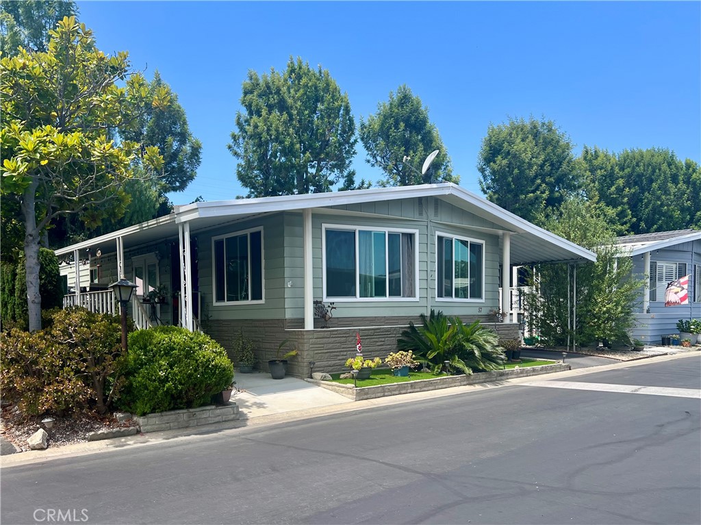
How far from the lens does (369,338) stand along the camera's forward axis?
12.6 m

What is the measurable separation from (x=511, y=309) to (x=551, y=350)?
3.14m

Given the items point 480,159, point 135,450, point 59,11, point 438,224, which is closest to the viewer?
point 135,450

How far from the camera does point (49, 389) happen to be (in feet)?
24.5

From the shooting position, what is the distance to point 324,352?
1174 cm

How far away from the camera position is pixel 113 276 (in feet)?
59.9

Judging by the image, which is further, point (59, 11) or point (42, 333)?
point (59, 11)

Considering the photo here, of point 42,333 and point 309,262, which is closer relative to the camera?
point 42,333

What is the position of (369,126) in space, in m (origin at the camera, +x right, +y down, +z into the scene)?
(1.12, -8.06, 33.41)

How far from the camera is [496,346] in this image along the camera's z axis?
13.3 meters

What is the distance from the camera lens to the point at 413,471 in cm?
584

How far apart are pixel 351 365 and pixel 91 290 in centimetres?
748

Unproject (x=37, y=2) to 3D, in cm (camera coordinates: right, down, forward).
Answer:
(-1164, -969, 2092)

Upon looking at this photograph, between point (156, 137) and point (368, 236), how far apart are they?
57.5 ft

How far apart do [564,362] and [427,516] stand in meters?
12.0

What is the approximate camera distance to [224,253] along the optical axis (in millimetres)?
13766

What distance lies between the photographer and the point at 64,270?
2128 centimetres

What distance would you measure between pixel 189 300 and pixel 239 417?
2389 mm

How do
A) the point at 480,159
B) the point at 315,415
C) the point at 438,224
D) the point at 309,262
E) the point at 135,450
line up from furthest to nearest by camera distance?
the point at 480,159 > the point at 438,224 > the point at 309,262 > the point at 315,415 > the point at 135,450

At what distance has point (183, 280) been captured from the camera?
10.5 meters

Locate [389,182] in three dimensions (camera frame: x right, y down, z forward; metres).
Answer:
(2.29, -4.74, 33.22)

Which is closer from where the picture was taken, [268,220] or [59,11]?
[268,220]

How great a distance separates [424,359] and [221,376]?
5545mm
